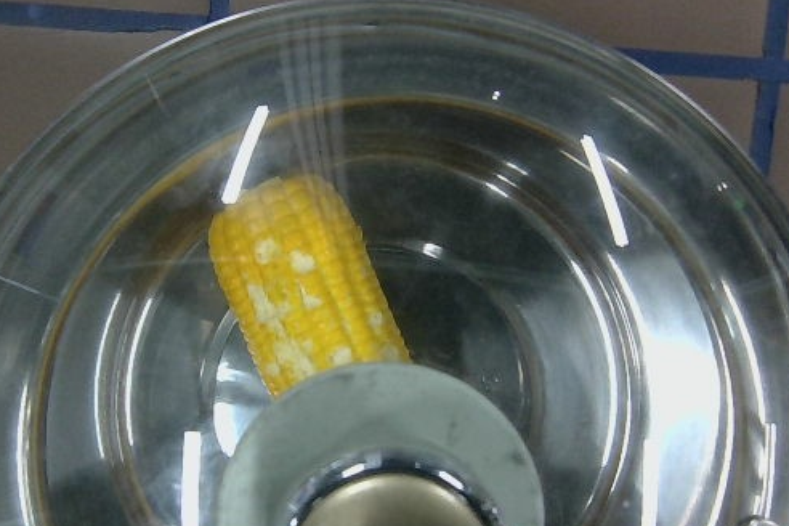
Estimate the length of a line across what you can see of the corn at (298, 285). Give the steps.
True span ≈ 4.7 cm
Opposite edges: (233, 312), (368, 258)
Apparent span = sqrt((368 - 233)^2 + (312 - 258)^2) = 145 px
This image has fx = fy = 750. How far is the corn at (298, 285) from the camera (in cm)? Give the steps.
Distance = focal length * true span / apparent span = 750 * 4.7 / 145 = 24.3 cm
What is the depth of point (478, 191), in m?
0.249
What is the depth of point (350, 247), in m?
0.236
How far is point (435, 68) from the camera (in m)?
0.192
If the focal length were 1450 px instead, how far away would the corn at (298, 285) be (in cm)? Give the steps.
Distance = focal length * true span / apparent span = 1450 * 4.7 / 145 = 47.0 cm
